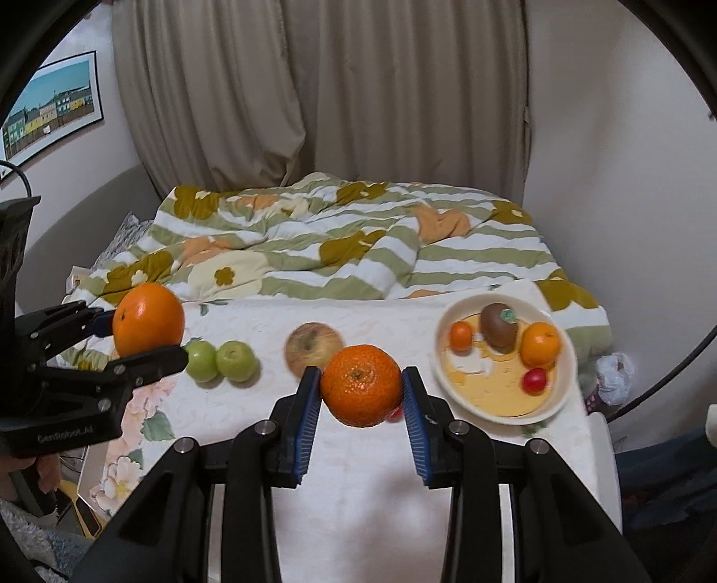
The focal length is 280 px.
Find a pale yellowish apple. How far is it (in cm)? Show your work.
Position in the image: (314, 350)
Endpoints: (287, 366), (334, 329)
Span in the image = sqrt((334 - 287)**2 + (366 - 329)**2) = 60 px
True span ~ 6.7 cm
Distance from the camera = focal length * true span / span in the image = 280 * 6.7 / 60 = 31.3 cm
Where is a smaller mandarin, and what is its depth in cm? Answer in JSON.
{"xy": [361, 386], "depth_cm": 10.4}
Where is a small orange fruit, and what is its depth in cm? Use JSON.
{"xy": [460, 335], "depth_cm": 31.4}
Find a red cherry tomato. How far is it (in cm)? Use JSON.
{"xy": [534, 380], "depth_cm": 26.6}
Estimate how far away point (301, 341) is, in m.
0.301
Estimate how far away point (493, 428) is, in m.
0.259
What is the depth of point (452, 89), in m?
0.939
